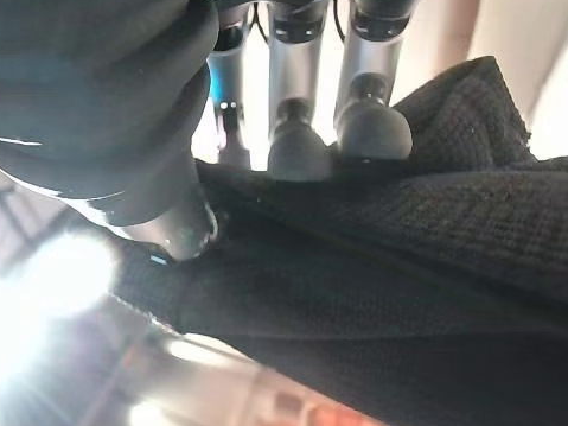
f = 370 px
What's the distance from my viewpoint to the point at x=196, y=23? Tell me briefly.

The distance between the lens and the point at x=196, y=23 is 6.8 cm.

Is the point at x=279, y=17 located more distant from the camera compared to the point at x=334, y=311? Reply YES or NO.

YES

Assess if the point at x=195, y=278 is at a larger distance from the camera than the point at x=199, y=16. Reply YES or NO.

YES

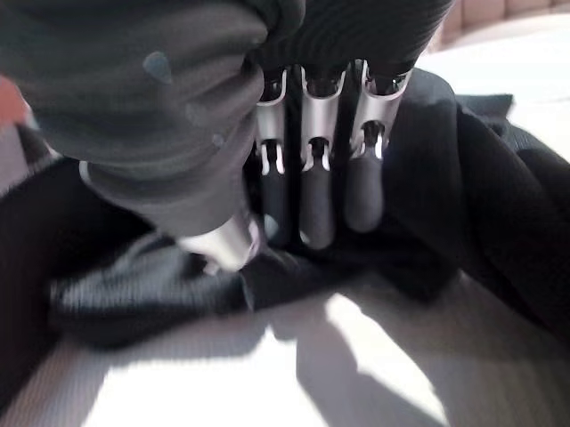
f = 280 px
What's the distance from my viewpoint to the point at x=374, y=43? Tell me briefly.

The distance between the lens and the point at x=374, y=43 is 6.9 cm.

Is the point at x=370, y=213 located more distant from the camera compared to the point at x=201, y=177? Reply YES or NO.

YES

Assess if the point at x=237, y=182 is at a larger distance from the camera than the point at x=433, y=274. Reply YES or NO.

NO

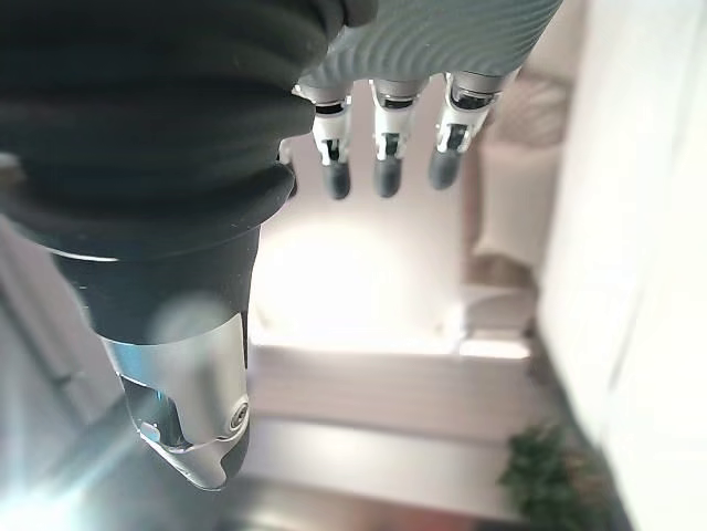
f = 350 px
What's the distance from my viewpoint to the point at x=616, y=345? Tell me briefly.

The distance between the lens and the point at x=616, y=345 is 90.3 cm.

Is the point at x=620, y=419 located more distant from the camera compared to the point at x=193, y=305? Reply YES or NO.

YES

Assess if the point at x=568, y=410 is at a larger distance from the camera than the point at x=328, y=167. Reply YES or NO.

YES

